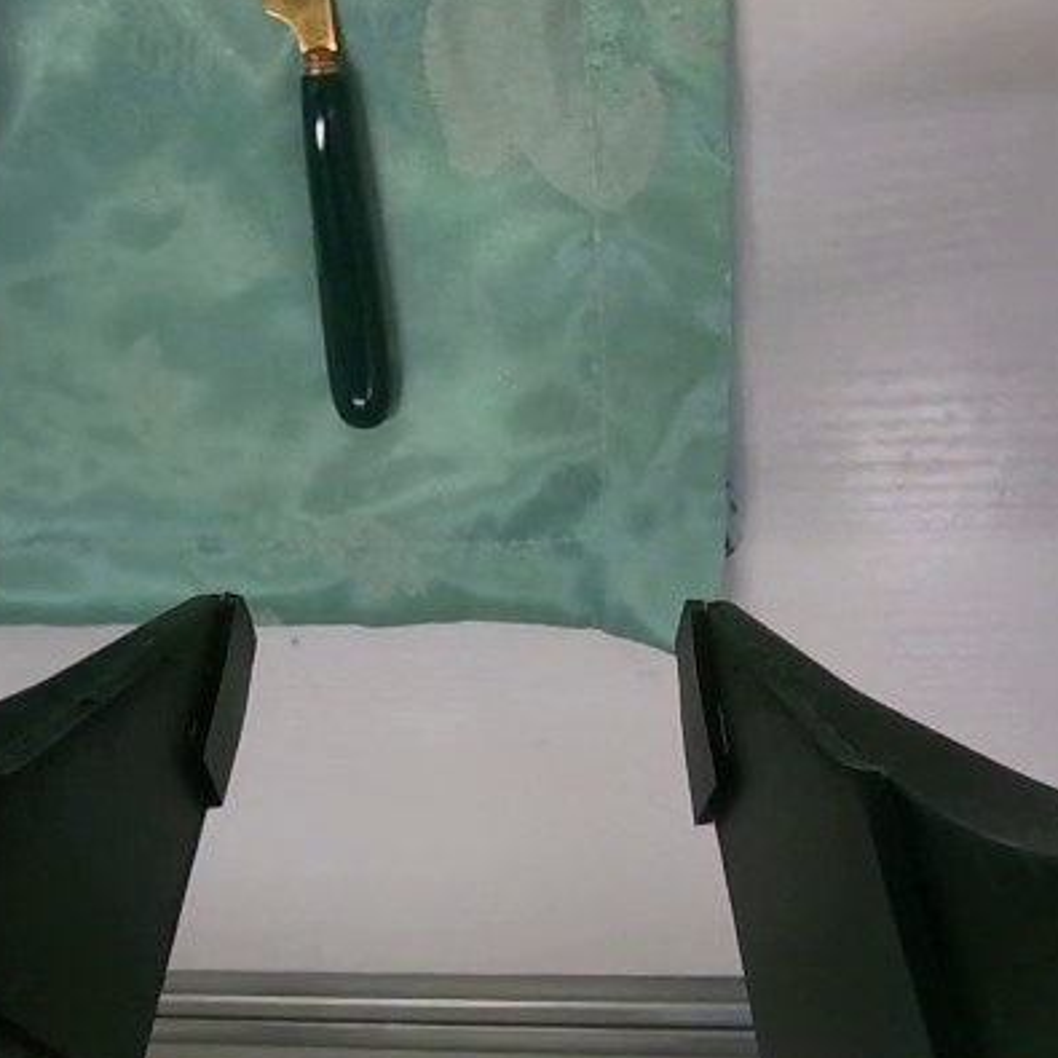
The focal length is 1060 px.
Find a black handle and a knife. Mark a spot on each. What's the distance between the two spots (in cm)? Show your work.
Black handle: pixel (349, 261), depth ≈ 23.9 cm
Knife: pixel (330, 154), depth ≈ 23.0 cm
Difference across the image ≈ 2.2 cm
Depth difference = 23.9 − 23.0 = 0.9 cm
Distance = √(difference across the image² + depth difference²) = √(2.2² + 0.9²) = 2.4 cm
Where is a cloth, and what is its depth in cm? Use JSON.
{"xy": [68, 421], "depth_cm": 27.4}
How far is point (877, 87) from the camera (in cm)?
21.5
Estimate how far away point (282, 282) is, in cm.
24.9
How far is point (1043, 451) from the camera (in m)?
0.243
